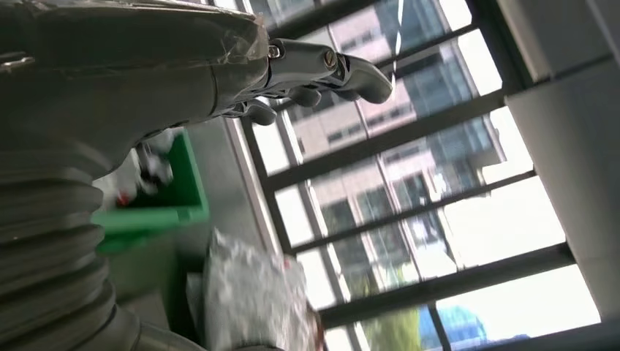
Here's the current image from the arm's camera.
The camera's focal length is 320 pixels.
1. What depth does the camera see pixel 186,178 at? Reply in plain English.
Its depth is about 15.6 inches.
